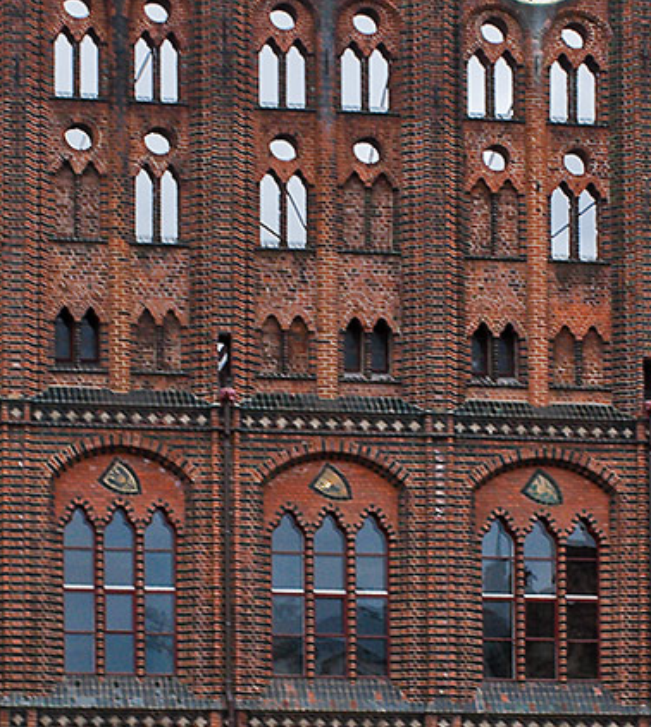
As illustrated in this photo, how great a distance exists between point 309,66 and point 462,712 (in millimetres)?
12582

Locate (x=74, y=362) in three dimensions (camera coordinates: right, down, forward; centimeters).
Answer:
(-465, -2, 5446)

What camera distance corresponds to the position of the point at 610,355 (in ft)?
186

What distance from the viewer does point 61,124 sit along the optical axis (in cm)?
5473

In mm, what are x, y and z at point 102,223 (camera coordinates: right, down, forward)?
(-4171, -2626, 54787)

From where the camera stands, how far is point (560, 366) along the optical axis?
56.4 meters

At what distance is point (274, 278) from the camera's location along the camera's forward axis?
2177 inches

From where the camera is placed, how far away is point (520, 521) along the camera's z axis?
55903 mm

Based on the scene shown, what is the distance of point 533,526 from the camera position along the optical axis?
56.0 metres

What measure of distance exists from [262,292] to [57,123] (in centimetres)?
497

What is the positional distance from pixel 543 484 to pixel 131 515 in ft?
26.2

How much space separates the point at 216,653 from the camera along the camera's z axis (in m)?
54.0

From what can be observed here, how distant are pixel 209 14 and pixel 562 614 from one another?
13.2 meters

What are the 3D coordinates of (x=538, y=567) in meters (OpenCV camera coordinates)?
(4.06, 3.89, 56.02)

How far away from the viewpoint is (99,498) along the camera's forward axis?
177ft

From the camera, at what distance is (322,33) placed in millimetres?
56062

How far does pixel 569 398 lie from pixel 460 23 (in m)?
7.57

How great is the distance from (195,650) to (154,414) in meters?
4.39
